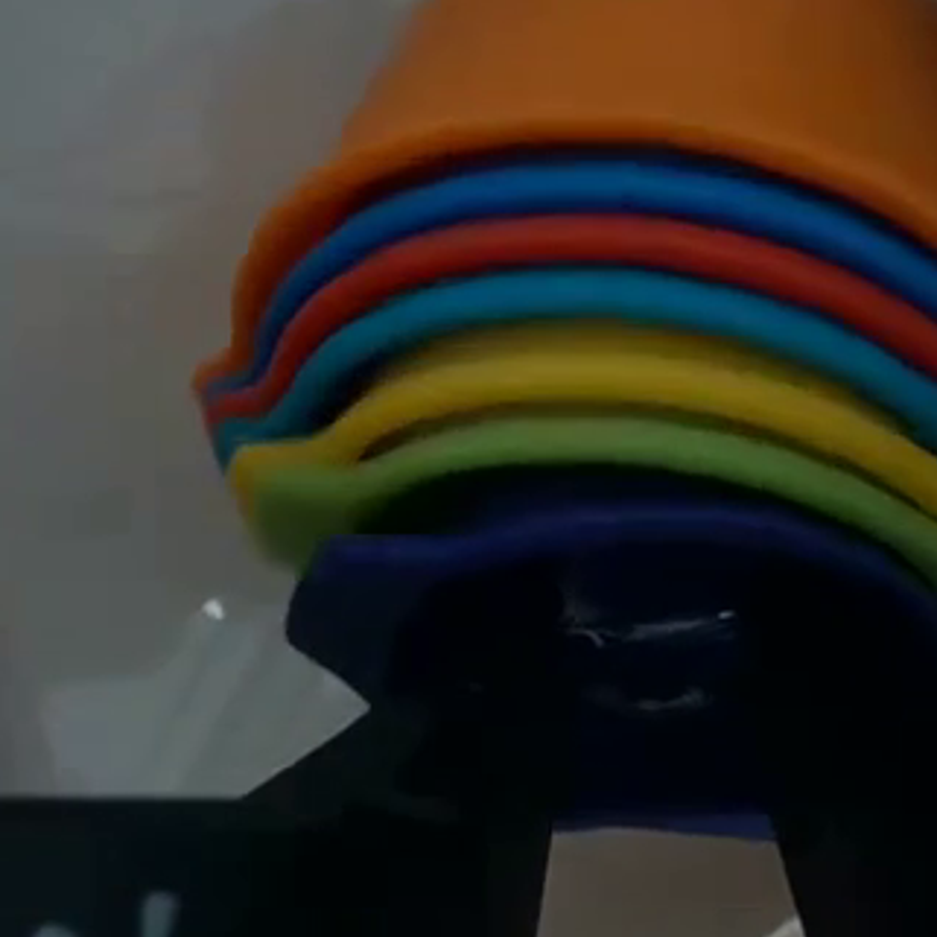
Question: What's the planar correction from the current tool axis to the measuring cups at (634, 366), in m? Roughly is fine. Positive means right and down.
Answer: (-0.01, -0.03)

